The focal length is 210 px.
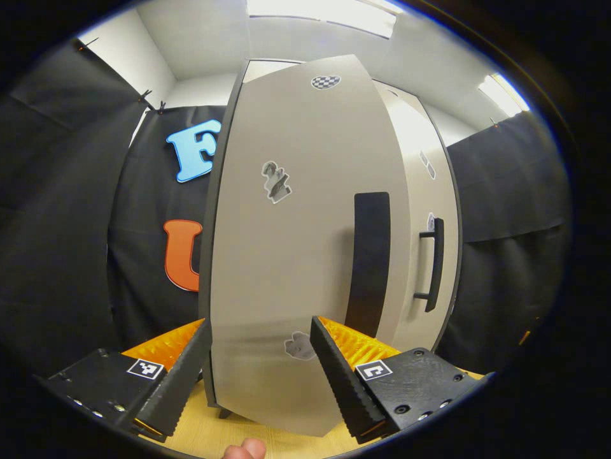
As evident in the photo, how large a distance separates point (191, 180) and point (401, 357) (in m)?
0.938

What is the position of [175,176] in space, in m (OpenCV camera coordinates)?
(-0.567, -0.273, 0.742)

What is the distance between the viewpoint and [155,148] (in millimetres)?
706

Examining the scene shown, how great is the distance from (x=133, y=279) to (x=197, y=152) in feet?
2.337

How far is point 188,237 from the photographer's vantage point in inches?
28.10

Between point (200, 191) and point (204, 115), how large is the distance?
514mm

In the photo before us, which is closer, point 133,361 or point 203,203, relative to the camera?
point 133,361

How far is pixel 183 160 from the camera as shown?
2.512 feet

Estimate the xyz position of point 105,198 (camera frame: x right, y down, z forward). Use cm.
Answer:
(-77.9, -14.9, 50.3)

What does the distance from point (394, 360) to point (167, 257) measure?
83.7 centimetres

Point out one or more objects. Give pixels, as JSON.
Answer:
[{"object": "black bar handle", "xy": [437, 264]}]

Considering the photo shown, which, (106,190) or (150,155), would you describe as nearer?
(106,190)

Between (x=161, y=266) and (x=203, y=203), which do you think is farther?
(x=203, y=203)

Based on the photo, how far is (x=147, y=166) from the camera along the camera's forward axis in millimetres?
677

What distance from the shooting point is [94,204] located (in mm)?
445

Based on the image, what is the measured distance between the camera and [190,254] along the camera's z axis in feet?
2.308

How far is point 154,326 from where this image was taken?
596mm

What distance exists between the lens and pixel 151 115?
2.300 ft
